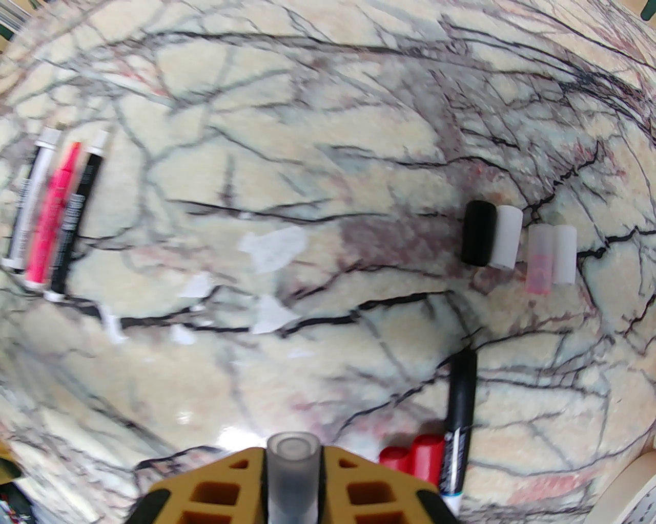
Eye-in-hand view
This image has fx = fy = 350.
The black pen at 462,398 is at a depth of 0.144 m.
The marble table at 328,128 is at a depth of 0.183 m.
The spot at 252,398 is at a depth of 0.179 m.
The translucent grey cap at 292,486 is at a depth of 0.088 m.
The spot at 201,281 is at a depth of 0.191 m.
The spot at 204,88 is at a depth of 0.204 m.
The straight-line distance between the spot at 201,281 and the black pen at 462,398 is 0.153 m.
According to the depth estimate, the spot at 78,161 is 0.225 m from the camera.
